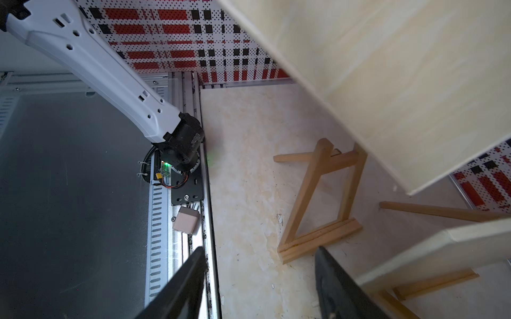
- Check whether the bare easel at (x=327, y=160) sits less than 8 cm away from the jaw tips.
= No
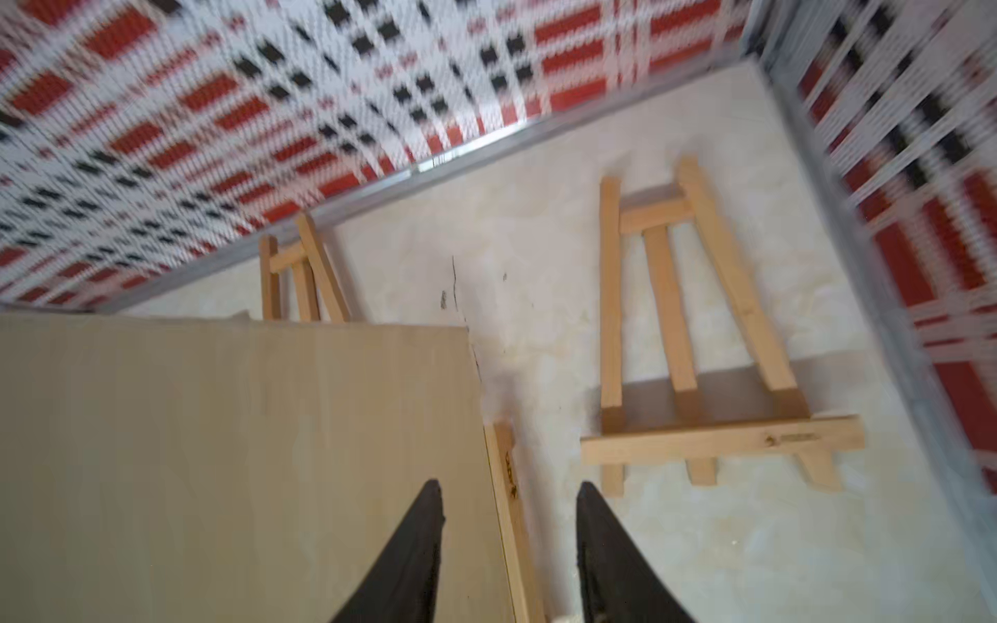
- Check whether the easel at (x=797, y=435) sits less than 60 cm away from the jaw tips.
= Yes
